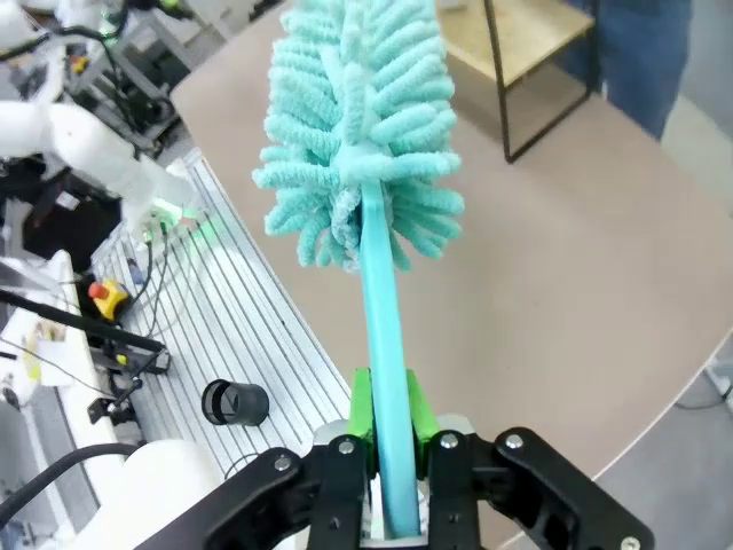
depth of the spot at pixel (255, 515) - 0.091 m
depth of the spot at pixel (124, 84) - 1.936 m
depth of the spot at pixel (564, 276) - 0.497 m
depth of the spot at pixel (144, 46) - 2.269 m
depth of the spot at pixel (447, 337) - 0.525 m
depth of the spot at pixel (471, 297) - 0.530 m
